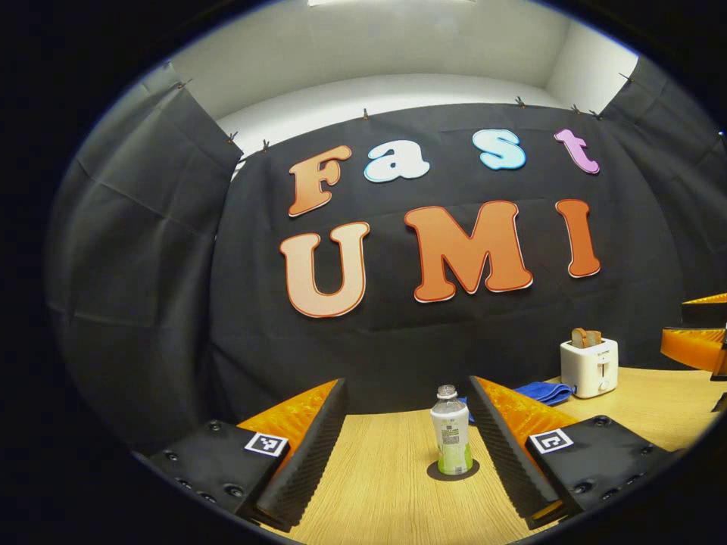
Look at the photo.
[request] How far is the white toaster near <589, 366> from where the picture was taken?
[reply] Looks like 348 millimeters.
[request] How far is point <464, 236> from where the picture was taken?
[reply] Looks like 649 millimeters.
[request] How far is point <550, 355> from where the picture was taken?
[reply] Looks like 544 millimeters.
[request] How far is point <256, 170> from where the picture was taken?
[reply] Looks like 942 millimeters.
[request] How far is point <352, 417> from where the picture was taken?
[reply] Looks like 632 millimeters.
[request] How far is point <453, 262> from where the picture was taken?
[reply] Looks like 641 millimeters.
